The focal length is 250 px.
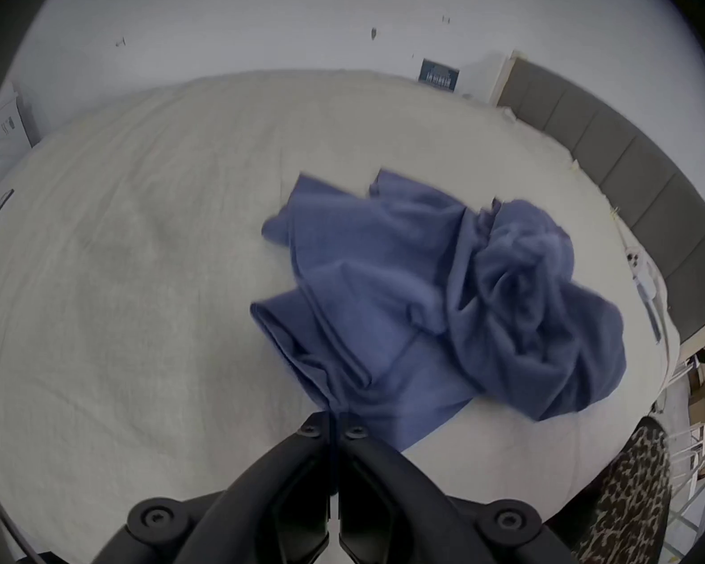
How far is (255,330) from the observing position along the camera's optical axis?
0.15m

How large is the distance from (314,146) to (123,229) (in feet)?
0.75

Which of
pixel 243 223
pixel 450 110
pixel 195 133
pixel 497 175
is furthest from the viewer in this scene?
pixel 450 110

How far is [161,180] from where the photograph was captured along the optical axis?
8.22 inches

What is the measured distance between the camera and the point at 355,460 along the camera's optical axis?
6.8 centimetres

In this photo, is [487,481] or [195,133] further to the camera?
[195,133]

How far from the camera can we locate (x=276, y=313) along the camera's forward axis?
0.15 metres

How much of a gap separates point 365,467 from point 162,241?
213mm

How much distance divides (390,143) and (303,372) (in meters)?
0.32

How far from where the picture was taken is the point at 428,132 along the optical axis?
380mm

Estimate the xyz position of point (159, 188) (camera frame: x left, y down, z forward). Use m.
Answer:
(0.197, -0.103, 0.202)

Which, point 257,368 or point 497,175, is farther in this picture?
point 497,175

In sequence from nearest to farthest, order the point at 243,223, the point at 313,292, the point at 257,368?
the point at 257,368 < the point at 313,292 < the point at 243,223

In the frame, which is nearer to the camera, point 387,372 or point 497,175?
point 387,372

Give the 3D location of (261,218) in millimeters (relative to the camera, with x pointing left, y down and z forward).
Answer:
(76, -55, 201)

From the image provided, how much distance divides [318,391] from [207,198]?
196mm

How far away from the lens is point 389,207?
0.20m

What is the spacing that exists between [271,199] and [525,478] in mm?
327

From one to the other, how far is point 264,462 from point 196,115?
1.607 feet

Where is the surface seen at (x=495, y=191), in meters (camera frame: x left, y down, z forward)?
(-0.203, -0.131, 0.312)

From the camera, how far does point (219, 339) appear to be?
13.9 cm

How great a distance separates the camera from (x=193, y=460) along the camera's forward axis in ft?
0.32

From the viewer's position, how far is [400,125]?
0.37 metres
